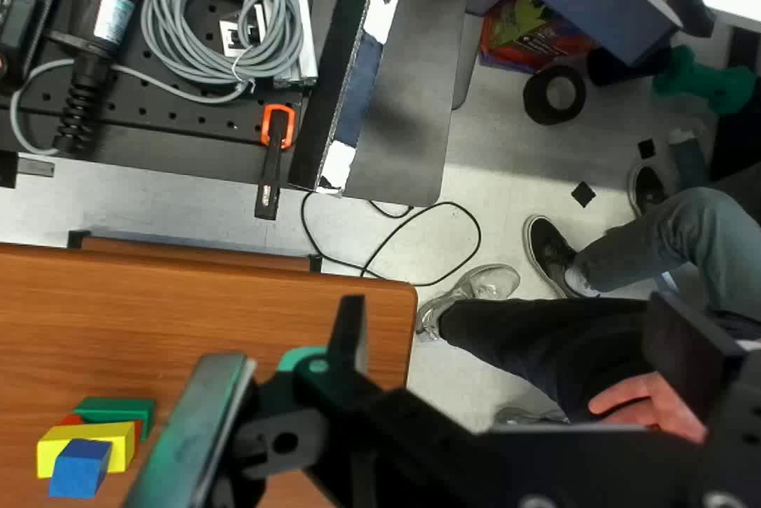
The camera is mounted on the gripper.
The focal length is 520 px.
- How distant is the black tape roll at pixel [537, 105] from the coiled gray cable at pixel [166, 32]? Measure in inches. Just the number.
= 40.7
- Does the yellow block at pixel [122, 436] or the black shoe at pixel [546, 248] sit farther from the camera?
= black shoe
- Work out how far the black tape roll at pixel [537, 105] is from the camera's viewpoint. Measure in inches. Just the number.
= 52.5
